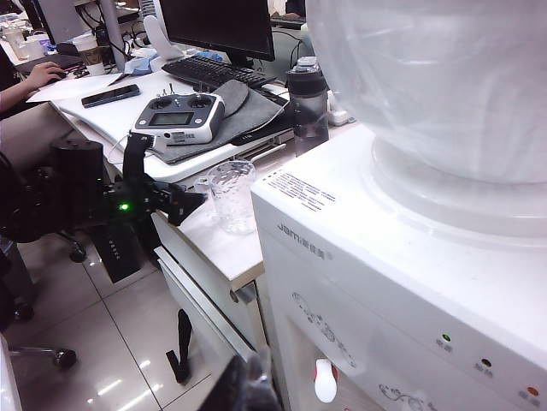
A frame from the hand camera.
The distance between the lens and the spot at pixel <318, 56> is 29.0 cm.
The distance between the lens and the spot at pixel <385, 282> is 25.5 cm.
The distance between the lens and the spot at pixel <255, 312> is 61.4 cm.
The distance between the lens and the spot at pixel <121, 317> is 156.4 cm.
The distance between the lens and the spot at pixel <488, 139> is 21.1 cm.
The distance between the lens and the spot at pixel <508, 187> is 26.4 cm.
